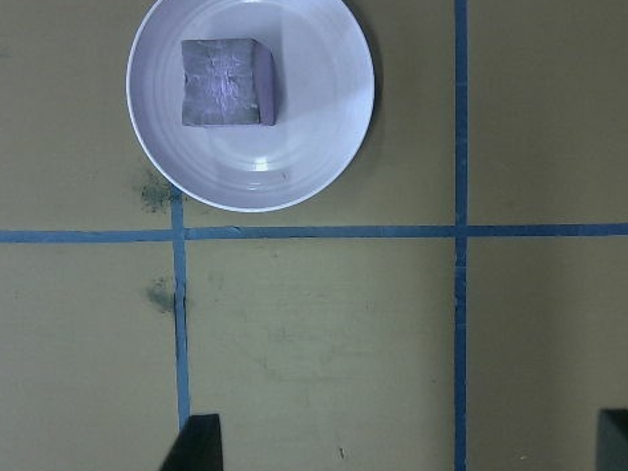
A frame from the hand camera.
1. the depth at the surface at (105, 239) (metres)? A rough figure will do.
Its depth is about 0.55 m.
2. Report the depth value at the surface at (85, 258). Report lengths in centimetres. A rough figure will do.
Maybe 55 cm.
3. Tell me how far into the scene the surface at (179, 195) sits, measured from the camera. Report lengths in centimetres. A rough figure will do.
That's 53 cm.
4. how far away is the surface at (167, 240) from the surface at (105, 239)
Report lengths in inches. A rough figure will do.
I get 2 in.
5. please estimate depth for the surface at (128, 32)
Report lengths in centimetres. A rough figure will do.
Depth: 52 cm.
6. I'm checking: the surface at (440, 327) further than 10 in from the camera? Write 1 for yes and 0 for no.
1
